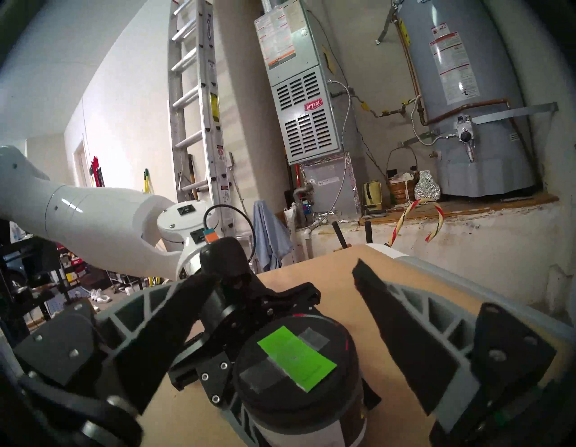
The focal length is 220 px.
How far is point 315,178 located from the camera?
1.533 metres

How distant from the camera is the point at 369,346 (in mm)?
205

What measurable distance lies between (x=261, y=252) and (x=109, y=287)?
3.515 m

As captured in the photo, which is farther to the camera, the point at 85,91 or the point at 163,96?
the point at 85,91

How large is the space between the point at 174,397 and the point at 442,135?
1.562 meters

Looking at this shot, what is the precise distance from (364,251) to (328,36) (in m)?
1.929

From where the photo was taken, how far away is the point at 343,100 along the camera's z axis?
1.309 m

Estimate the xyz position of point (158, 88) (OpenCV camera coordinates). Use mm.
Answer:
(-1179, -1204, 1828)

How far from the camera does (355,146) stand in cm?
156.2

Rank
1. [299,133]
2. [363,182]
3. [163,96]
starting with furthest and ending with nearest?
[163,96] → [363,182] → [299,133]

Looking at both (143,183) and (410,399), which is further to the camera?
(143,183)

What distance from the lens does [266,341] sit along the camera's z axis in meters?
0.135

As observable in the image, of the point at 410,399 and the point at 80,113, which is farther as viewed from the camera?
the point at 80,113

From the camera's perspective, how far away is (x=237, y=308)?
0.171m

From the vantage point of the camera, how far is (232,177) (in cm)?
163.1

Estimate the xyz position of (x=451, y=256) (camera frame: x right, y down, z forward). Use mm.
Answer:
(866, 198, 1041)

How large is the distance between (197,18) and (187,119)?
72.7cm

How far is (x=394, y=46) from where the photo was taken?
4.940ft

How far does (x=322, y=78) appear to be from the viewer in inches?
46.80

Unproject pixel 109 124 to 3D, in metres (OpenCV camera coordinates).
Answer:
(-2.218, -1.178, 2.400)

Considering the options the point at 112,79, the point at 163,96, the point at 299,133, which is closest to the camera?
the point at 299,133

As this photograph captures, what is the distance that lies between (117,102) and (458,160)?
10.841ft

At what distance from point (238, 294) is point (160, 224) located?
0.494 feet
